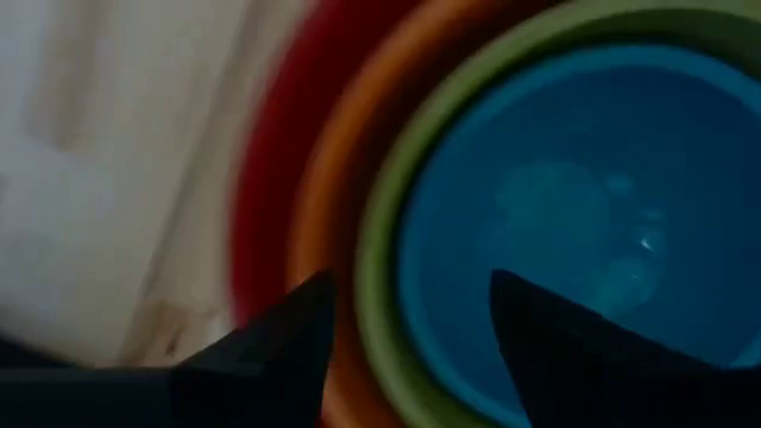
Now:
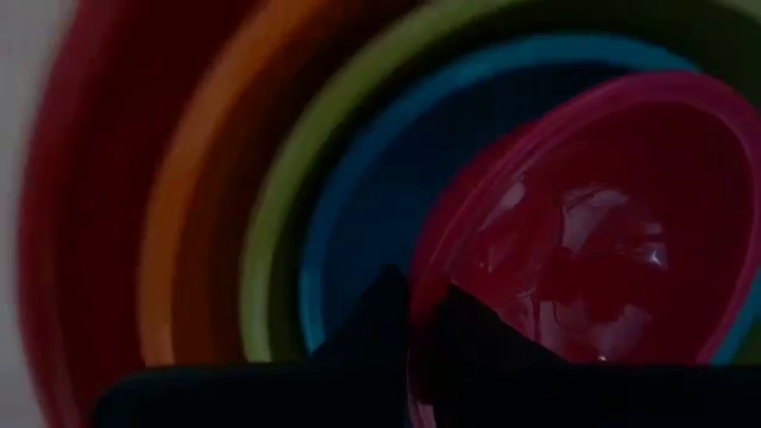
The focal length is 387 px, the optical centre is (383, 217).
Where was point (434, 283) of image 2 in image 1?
on the gripper
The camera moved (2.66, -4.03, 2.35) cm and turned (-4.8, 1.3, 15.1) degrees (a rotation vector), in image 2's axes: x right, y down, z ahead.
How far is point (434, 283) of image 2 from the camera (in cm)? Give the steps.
Match in image 1: it moves with the camera, so can't triangulate
Depth: about 8.8 cm
